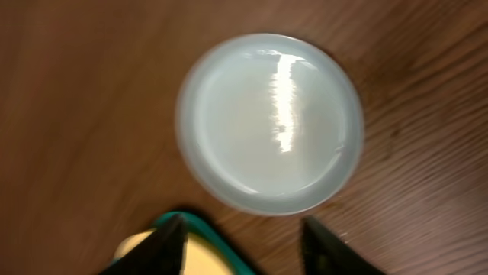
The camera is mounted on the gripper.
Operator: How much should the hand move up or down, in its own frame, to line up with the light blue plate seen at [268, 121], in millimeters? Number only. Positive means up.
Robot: -24
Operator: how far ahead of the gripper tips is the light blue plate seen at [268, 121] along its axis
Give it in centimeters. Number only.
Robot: 17
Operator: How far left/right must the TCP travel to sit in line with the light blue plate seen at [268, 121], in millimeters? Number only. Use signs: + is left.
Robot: -27
